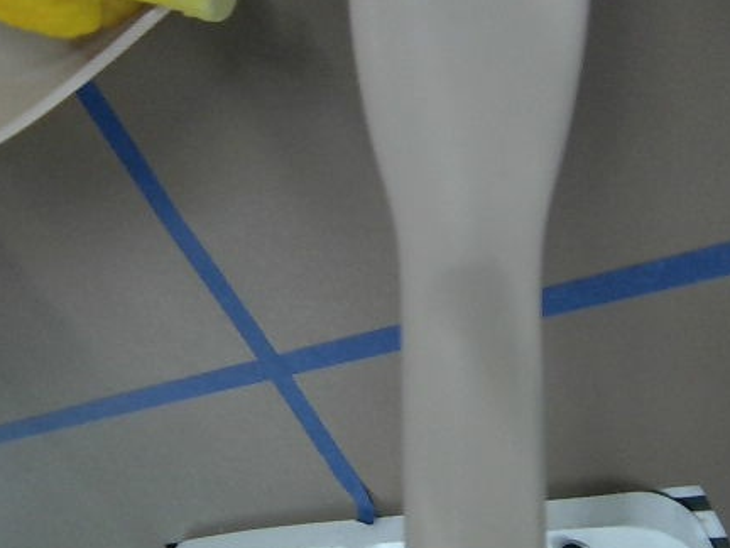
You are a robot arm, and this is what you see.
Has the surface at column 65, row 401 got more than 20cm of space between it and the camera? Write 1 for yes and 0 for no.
1
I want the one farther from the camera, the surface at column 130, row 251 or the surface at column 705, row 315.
The surface at column 130, row 251.
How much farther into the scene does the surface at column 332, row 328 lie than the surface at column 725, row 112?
9.2cm.
